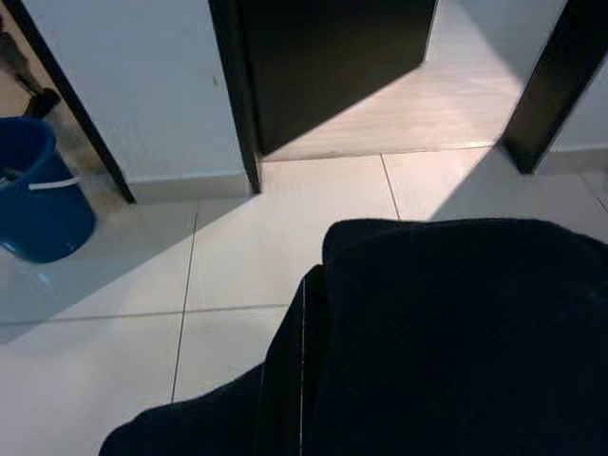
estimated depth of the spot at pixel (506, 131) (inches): 48
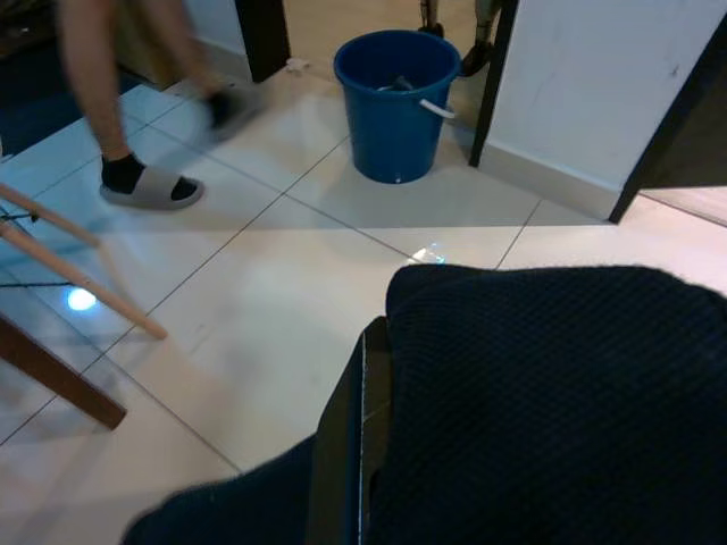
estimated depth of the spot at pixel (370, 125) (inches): 42
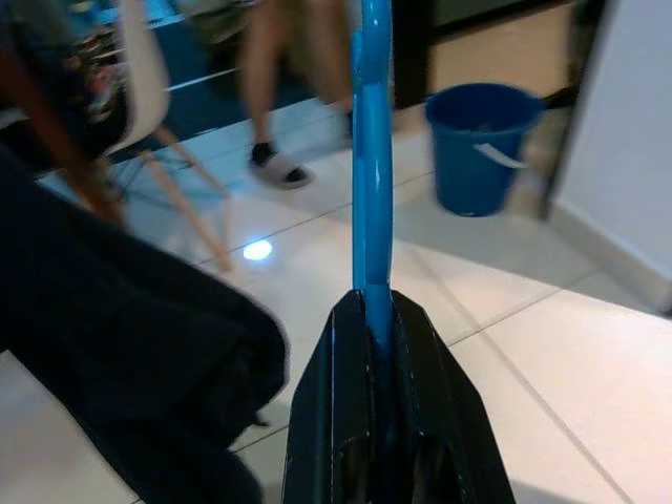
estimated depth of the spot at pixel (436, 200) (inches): 49
